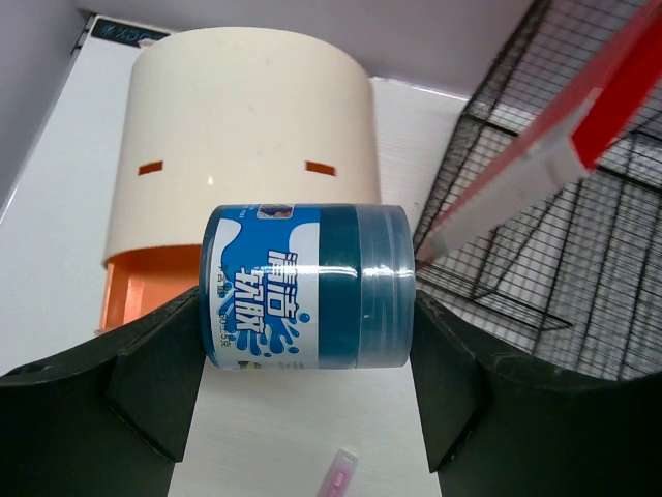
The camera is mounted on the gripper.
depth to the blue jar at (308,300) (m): 0.123
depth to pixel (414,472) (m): 0.453
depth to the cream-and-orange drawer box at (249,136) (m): 0.269
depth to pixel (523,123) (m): 0.554
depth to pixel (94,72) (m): 0.563
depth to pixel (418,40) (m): 0.497
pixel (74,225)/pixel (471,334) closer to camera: pixel (471,334)
